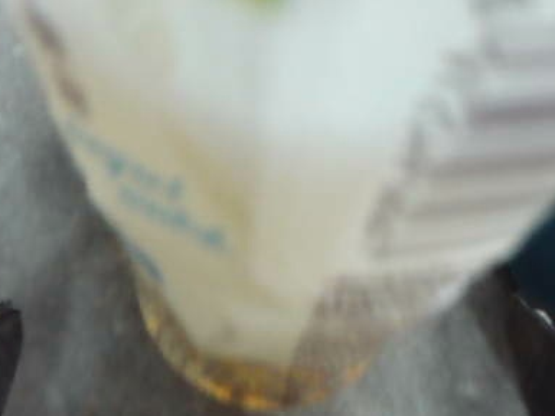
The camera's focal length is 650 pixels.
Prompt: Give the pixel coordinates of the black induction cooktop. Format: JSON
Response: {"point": null}

